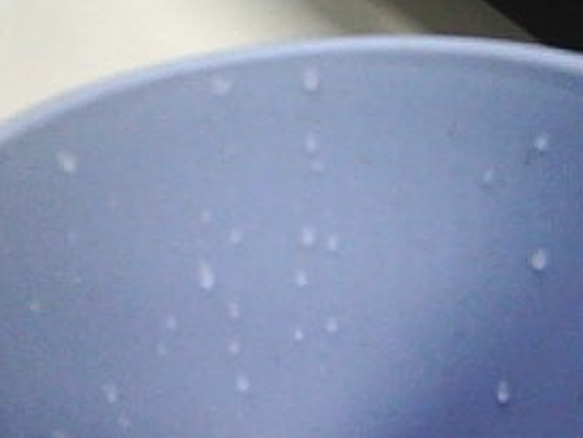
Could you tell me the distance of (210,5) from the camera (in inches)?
16.63

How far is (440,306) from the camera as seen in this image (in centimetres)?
13.2

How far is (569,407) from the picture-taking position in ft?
0.393

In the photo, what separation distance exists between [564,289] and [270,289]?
1.53 inches

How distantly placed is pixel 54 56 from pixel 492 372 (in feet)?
1.162

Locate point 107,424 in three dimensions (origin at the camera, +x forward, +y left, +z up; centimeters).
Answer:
(12.6, 2.2, -2.4)

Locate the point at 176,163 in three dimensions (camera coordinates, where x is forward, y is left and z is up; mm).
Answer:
(126, 14, 7)

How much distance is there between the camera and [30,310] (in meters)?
0.114

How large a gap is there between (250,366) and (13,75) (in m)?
0.348

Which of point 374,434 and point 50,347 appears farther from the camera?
point 374,434

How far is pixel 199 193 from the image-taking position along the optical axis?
5.06 inches

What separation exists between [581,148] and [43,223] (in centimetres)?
5.7

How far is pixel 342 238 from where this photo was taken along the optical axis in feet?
0.439

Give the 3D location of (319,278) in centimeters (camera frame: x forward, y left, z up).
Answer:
(13.6, -0.4, -0.8)

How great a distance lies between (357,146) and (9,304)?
1.75 inches

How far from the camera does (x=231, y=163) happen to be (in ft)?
0.422

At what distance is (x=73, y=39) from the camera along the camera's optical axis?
0.447m

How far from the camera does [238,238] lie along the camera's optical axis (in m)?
0.132

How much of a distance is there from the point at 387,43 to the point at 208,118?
0.023 metres
